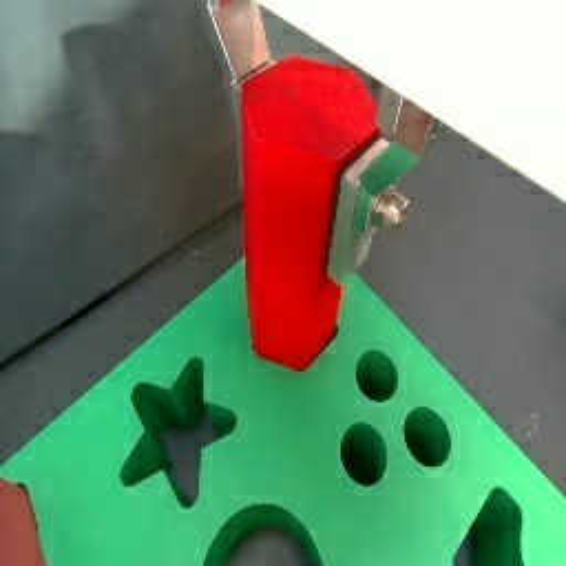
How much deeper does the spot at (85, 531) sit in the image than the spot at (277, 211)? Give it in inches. 1.1 inches.
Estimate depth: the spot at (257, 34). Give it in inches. 5.0 inches.
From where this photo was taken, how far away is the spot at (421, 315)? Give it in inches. 10.0 inches.
